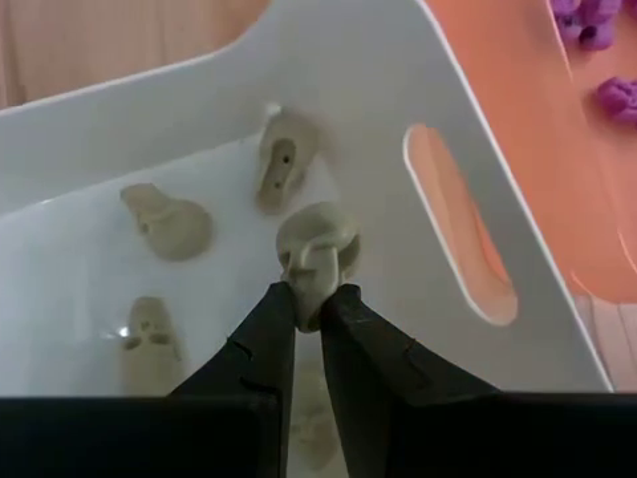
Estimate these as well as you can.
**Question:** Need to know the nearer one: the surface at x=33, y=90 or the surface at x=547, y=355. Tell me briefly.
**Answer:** Should be the surface at x=547, y=355.

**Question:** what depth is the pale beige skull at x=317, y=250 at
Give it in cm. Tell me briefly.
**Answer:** Approximately 10.3 cm.

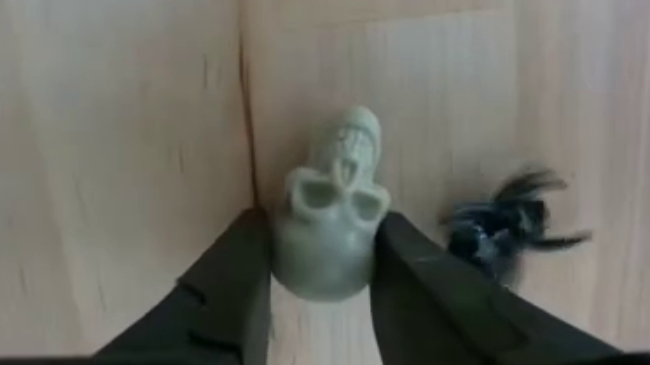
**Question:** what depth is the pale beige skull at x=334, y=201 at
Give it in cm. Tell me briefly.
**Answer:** Approximately 9.6 cm.

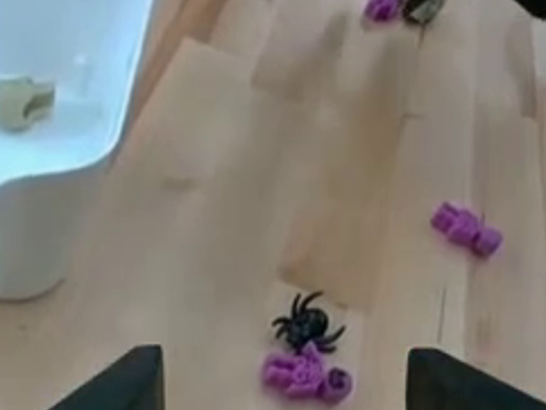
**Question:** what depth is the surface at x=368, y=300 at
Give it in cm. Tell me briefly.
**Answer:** Approximately 33.0 cm.

